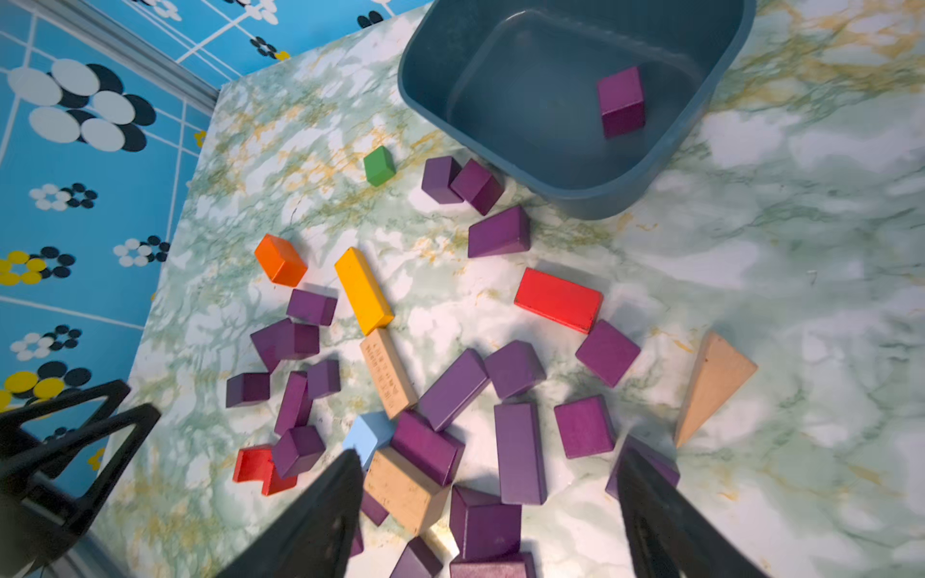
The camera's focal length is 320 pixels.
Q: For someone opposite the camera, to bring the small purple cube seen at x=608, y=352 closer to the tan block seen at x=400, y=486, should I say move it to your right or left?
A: right
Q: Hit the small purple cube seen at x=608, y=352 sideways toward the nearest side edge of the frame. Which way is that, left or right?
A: right
